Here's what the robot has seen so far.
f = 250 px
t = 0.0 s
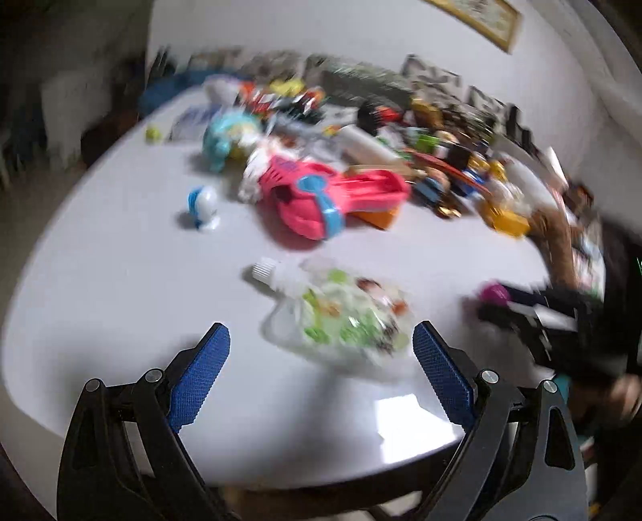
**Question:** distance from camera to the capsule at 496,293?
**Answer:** 6.4 in.

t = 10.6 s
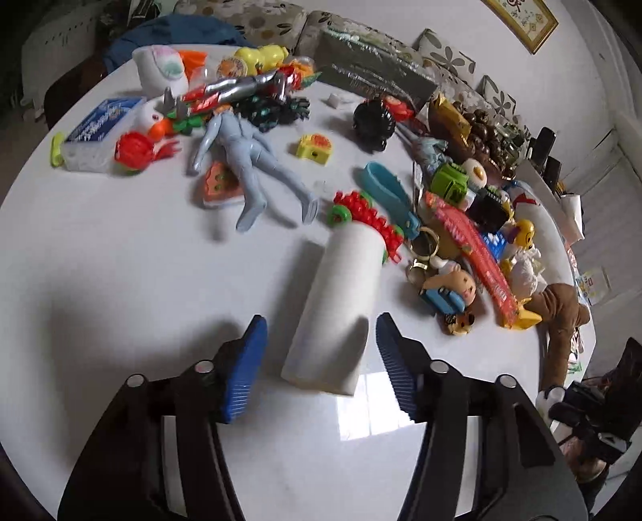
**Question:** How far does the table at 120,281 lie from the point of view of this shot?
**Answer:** 4.4 in.

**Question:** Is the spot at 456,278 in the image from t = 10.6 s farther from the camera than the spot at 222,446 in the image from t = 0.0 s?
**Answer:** Yes.

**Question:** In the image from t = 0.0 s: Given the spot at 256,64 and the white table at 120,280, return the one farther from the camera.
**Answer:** The spot at 256,64.

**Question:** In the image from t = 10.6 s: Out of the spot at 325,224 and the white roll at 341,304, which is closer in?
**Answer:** The white roll at 341,304.

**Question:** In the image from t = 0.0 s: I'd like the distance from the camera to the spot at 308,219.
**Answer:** 6.9 in.

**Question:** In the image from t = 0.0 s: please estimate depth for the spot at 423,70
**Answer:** 53.0 in.

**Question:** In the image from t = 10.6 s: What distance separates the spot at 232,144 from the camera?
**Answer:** 6.2 in.

